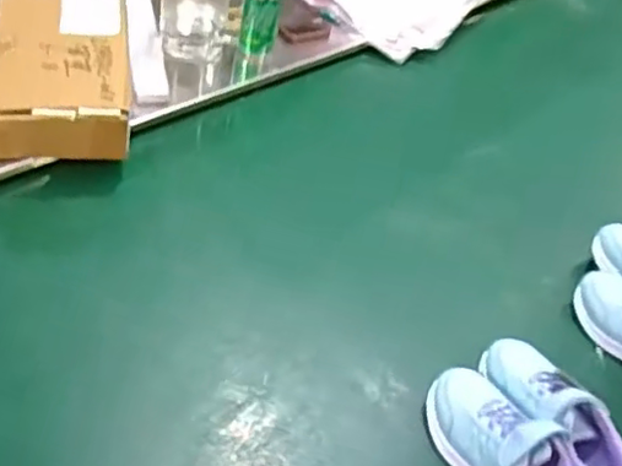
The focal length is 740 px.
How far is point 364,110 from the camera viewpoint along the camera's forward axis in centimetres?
108.2

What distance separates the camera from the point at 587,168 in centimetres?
124.1

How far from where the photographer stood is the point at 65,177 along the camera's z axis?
878 mm

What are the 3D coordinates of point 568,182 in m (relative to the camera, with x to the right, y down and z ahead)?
(0.370, -0.070, 1.203)

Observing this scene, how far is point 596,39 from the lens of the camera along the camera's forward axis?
138.5 centimetres

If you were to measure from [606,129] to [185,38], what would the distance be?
708 millimetres

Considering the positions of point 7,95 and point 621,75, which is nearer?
point 7,95

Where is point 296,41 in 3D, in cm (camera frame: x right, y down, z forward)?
(-2.9, -28.3, 114.5)

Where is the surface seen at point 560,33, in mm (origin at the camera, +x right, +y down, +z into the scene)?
(391, -319, 1342)

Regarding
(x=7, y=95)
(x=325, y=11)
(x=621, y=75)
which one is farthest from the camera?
(x=621, y=75)

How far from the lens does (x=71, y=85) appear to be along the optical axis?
864 mm

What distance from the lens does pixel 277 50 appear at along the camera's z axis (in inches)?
44.57

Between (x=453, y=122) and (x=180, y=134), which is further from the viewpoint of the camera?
(x=453, y=122)

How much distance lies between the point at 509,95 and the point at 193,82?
48.9 cm

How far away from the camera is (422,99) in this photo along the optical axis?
3.696 feet

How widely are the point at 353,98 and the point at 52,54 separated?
1.393 feet

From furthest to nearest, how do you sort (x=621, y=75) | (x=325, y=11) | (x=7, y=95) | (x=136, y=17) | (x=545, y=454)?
1. (x=621, y=75)
2. (x=325, y=11)
3. (x=136, y=17)
4. (x=7, y=95)
5. (x=545, y=454)

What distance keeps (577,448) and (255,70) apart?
0.65m

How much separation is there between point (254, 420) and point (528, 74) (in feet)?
2.61

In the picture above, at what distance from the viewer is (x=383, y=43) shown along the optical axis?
114.9cm

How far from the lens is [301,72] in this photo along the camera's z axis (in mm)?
1109

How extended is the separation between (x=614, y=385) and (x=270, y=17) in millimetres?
617

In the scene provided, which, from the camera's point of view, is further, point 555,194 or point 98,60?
point 555,194
